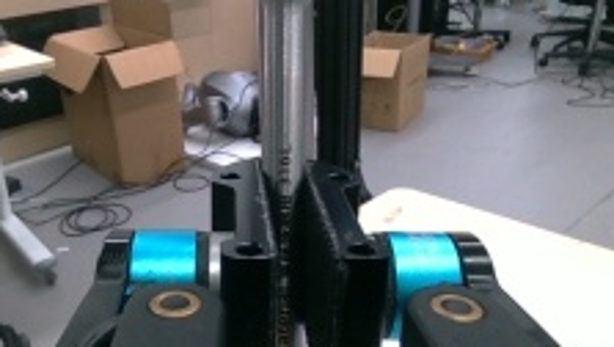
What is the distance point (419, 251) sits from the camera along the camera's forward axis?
0.086 metres

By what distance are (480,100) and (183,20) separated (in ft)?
5.016

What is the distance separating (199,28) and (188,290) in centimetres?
279.9

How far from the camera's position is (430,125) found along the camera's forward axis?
281.8cm

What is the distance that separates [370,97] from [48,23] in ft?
4.589

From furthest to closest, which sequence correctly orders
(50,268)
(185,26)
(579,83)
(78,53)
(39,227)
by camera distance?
(579,83) > (185,26) > (78,53) > (39,227) > (50,268)

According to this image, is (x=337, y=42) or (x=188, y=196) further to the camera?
(x=188, y=196)

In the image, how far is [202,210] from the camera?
1.991m

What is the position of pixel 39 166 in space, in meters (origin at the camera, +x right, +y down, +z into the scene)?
(-1.090, -0.029, 2.314)

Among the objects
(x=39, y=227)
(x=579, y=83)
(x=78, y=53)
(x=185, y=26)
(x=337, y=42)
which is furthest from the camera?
(x=579, y=83)

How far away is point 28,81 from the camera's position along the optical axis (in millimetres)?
2294

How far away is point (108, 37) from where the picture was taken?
2.254 meters

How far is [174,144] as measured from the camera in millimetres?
2231

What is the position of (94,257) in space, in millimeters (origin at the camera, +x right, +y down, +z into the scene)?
(-636, 252, 1719)

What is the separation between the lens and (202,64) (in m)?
2.802

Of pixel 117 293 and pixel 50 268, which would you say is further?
pixel 50 268

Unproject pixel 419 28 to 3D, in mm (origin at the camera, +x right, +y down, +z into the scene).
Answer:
(657, -866, 3728)

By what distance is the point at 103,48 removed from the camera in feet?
7.209

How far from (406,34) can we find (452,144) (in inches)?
22.25

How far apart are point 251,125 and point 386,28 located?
4.963ft

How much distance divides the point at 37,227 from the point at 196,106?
883 mm

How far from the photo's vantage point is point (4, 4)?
7.116ft

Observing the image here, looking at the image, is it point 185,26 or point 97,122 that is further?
point 185,26
